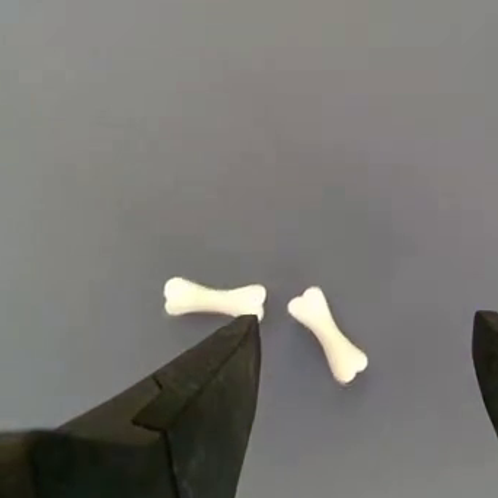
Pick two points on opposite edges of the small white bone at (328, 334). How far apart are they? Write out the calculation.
Actual size ≈ 2.4 cm
Endpoints: (302, 296), (355, 374)
Size in pixels = √((355 - 302)² + (374 - 296)²) = 94 px
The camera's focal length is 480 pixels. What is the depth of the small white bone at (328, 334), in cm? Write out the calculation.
Distance = focal length × actual size / size in pixels = 480 × 2.4 / 94 = 12.3 cm
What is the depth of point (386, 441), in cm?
12.4
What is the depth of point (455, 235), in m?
0.123
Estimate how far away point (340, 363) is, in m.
0.120
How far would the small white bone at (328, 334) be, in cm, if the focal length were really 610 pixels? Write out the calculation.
Distance = focal length × actual size / size in pixels = 610 × 2.4 / 94 = 15.6 cm
